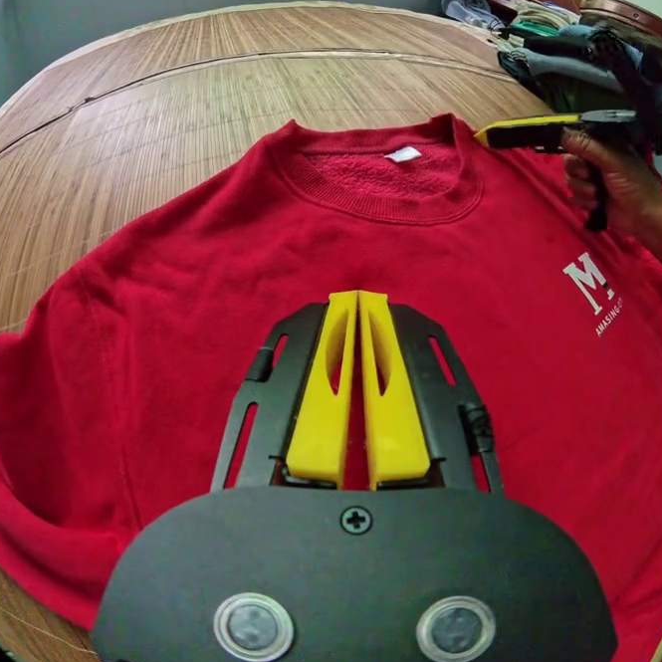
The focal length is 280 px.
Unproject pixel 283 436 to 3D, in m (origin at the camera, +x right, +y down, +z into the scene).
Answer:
(-0.013, 0.028, 0.071)

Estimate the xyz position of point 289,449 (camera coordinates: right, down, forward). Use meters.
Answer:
(-0.011, 0.031, 0.069)

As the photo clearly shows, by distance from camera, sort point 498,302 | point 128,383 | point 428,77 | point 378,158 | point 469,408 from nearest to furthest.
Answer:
point 469,408 → point 128,383 → point 498,302 → point 378,158 → point 428,77

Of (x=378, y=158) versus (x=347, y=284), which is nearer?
(x=347, y=284)

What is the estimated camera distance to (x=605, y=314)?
188 mm

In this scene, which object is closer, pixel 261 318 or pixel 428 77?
pixel 261 318

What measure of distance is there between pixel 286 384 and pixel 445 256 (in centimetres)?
16.3

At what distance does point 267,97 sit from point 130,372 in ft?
1.10

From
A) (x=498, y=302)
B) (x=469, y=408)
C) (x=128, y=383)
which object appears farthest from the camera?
(x=498, y=302)

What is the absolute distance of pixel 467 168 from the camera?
9.08 inches

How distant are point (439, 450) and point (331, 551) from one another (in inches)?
1.44

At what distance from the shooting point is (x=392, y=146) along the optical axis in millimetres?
235

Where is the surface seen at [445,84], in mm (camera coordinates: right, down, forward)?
(196, -432, 343)

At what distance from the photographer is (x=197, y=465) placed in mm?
131

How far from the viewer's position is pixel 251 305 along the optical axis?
16.4cm

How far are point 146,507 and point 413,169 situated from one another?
322 millimetres

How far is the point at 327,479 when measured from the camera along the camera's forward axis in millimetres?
64

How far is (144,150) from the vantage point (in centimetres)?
22.2

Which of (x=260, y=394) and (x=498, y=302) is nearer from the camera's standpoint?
(x=260, y=394)

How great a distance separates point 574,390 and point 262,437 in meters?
0.22

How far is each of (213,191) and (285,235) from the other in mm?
75

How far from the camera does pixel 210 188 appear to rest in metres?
0.19

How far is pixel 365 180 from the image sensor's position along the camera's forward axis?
0.695 ft
